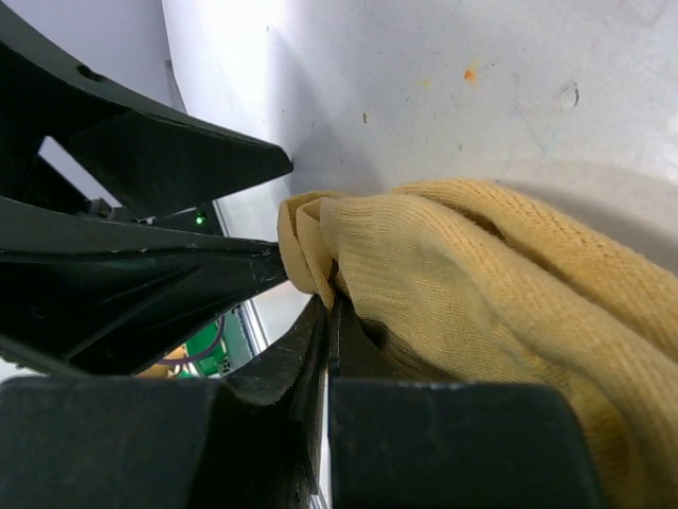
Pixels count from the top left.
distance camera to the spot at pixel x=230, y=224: 406 mm.
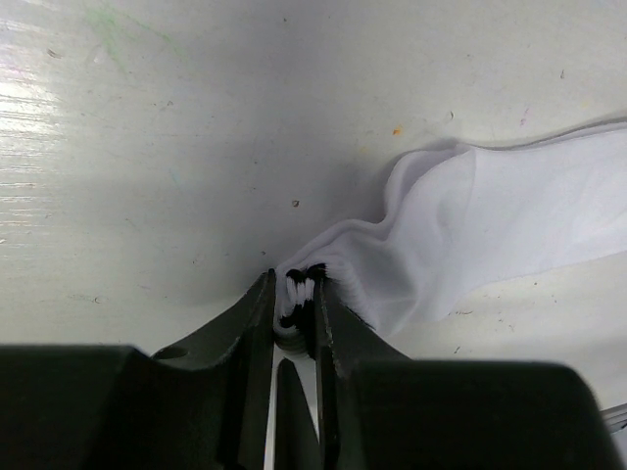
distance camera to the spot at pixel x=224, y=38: 98 mm.
